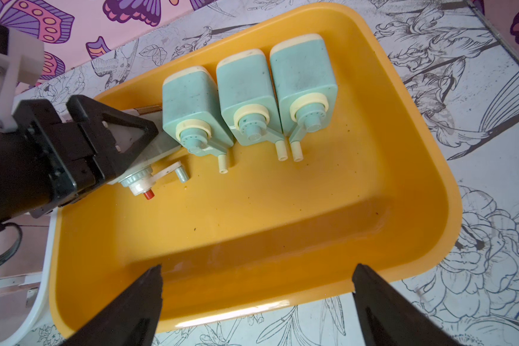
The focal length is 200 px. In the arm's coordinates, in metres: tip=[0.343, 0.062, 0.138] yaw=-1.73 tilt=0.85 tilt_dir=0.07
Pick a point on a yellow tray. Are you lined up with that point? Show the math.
Yellow tray: at (285, 230)
Where the gripper would land, going straight down: (287, 260)
Offset right in the picture ~ -0.001 m
Offset up in the picture ~ 0.027 m
Picture right, in the arm's axes = (cos(yaw), sin(yaw)) = (cos(-1.73), sin(-1.73)) = (-0.159, -0.987)
Picture up, in the arm's axes = (-sin(yaw), cos(yaw)) = (0.987, -0.159)
Move = offset right * picture right + offset up * picture up = -0.001 * (-0.159, -0.987) + 0.027 * (0.987, -0.159) = (0.027, -0.003) m
New position = tip + move = (0.343, 0.062) + (0.027, -0.003) = (0.370, 0.059) m
Length of the move = sqrt(0.027**2 + (-0.003)**2) = 0.027 m
Lined up (within 0.02 m)? 0.027 >= 0.02, so no
